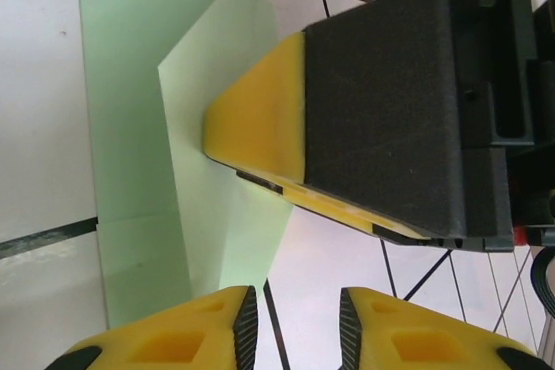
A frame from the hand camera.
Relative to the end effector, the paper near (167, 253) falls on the left.
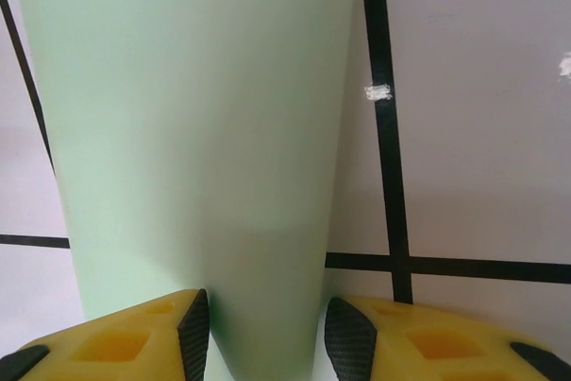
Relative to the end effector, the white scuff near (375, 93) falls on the right.
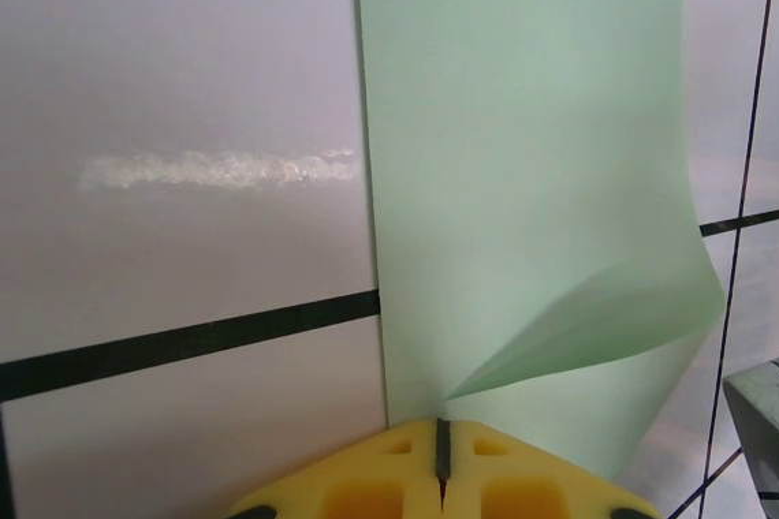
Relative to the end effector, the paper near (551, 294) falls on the right.
